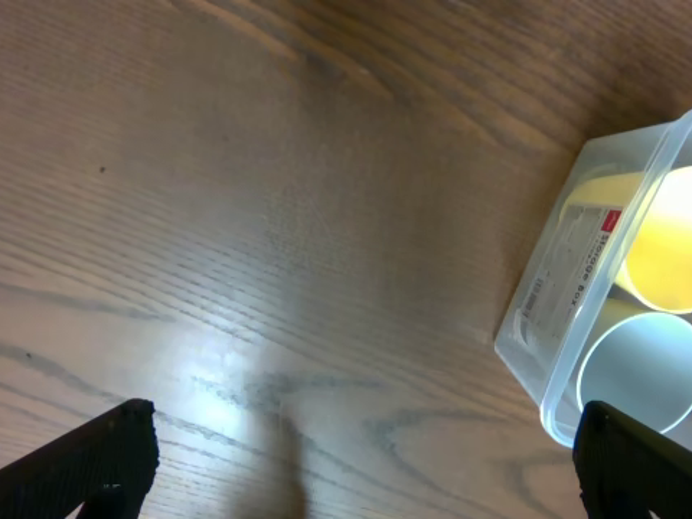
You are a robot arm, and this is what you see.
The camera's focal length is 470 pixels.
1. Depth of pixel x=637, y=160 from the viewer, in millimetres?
239 millimetres
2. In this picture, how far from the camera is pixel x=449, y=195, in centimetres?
30.8 centimetres
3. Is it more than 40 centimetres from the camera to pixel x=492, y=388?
no
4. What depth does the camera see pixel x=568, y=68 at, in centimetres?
29.9 centimetres
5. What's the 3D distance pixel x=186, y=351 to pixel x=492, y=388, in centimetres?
21.7 centimetres
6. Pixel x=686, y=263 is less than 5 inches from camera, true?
no
